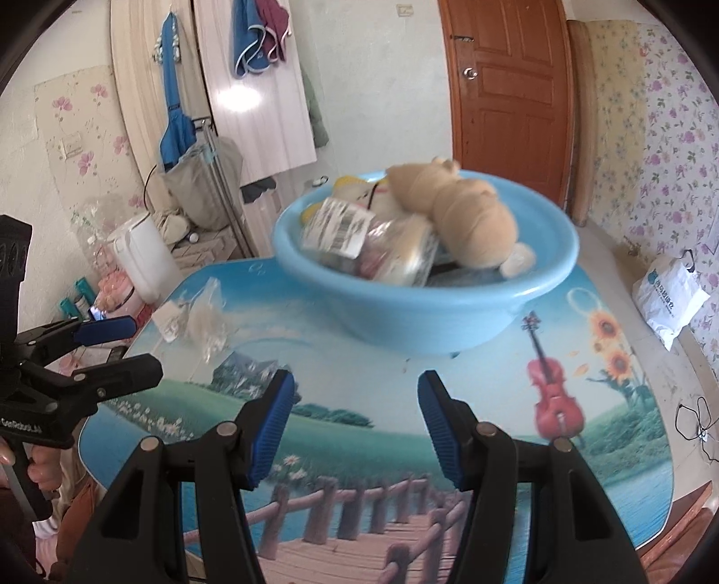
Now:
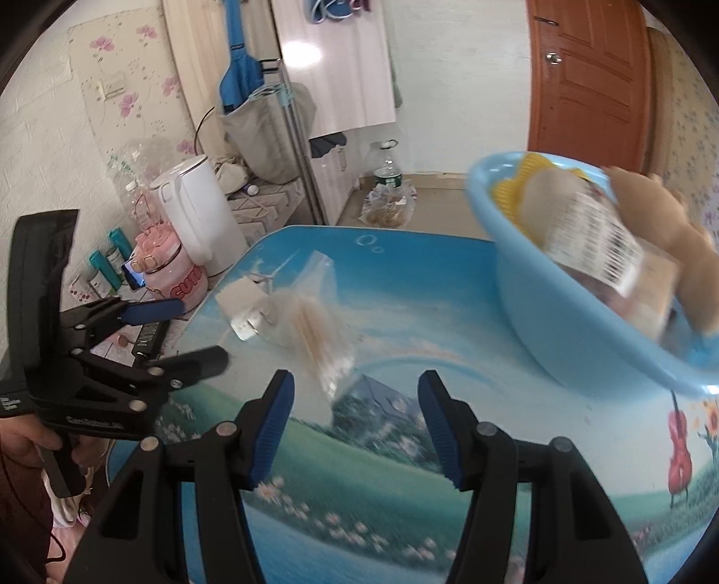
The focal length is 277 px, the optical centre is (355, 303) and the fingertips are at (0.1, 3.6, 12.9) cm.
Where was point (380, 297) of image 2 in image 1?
[254, 303]
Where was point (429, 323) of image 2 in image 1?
[283, 315]
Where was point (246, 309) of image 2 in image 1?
[168, 320]
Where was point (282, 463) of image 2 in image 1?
[183, 409]
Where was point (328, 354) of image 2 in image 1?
[206, 337]
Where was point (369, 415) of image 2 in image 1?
[233, 375]
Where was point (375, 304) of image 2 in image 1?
[251, 308]
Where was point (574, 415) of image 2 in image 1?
[387, 366]
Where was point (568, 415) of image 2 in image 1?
[381, 366]
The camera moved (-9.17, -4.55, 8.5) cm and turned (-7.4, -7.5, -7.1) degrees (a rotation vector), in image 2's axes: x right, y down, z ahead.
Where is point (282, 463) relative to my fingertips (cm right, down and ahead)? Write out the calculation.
Same point in image 1: (183, 409)
Lens distortion: large, but it mostly cancels out here
With the camera's turn undone = (183, 409) rotated by (7.4, 7.5, 7.1) degrees = (226, 347)
Disparity in y = 347 - 463 = -116 px
Pixels from centre = 347 - 303 = 44 px
Depth = (focal length × move down - pixels from centre × move ahead) / disparity = (277 × (-4.55) - 44 × 8.5) / (-116) = (-1260.35 - 374) / (-116) = -1634.35 / (-116) = 14.1 cm
Right of the camera ≈ -4.4 cm
Down from the camera ≈ 9.5 cm
From the fingertips = (right, down, depth) - fingertips = (-4.4, 9.5, 14.1) - (0.1, 3.6, 12.9) = (-4.5, 5.9, 1.2) cm
If I closed now, would that point be between the fingertips? no
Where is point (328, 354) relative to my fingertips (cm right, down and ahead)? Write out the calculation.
Same point in image 1: (206, 337)
Lens distortion: too large to triangulate
Depth by eye ≈ 16.1 cm
Right of the camera = (x - centre x) × depth / focal length = (328 - 355) × 16.1 / 277 = -1.6 cm
Down from the camera = (y - centre y) × depth / focal length = (354 - 303) × 16.1 / 277 = 3.0 cm
From the fingertips = (right, down, depth) - fingertips = (-1.6, 3.0, 16.1) - (0.1, 3.6, 12.9) = (-1.7, -0.6, 3.2) cm
If I closed now, would that point be between the fingertips? no
